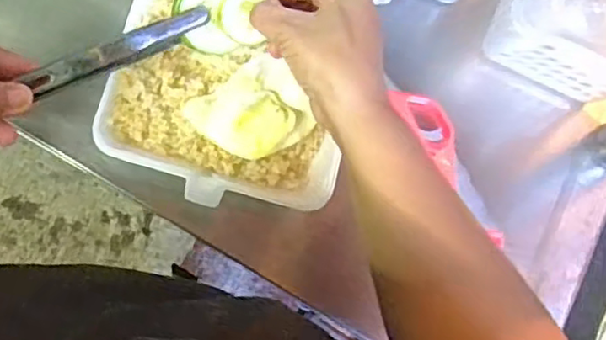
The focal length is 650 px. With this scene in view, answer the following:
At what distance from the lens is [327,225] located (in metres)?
0.499

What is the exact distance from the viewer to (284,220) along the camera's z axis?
19.79 inches

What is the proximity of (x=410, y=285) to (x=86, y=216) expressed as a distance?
3.155 ft

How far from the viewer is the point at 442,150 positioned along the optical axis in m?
0.515

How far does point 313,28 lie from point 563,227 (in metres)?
0.276

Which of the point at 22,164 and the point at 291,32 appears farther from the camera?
the point at 22,164

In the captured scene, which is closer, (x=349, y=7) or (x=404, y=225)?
(x=404, y=225)

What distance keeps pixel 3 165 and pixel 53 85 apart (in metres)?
0.876

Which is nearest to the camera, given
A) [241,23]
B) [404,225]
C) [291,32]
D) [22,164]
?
[404,225]

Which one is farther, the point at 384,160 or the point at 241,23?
the point at 241,23

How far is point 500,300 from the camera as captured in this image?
343mm

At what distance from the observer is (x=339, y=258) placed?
1.623 feet

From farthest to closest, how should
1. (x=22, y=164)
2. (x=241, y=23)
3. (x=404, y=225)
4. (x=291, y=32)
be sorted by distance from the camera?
(x=22, y=164), (x=241, y=23), (x=291, y=32), (x=404, y=225)

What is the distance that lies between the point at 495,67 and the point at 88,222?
34.18 inches

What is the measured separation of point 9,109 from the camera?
1.288 feet

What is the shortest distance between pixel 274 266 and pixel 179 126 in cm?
12.6

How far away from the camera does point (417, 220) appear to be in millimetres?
361

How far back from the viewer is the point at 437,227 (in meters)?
0.356

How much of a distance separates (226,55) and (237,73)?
16mm

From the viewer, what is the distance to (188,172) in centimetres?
46.8

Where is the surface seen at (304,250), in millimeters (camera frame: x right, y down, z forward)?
(-1, 58, 499)

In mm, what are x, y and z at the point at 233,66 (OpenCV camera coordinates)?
(-54, -79, 483)

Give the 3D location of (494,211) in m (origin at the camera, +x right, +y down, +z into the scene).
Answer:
(0.181, 0.037, 0.666)
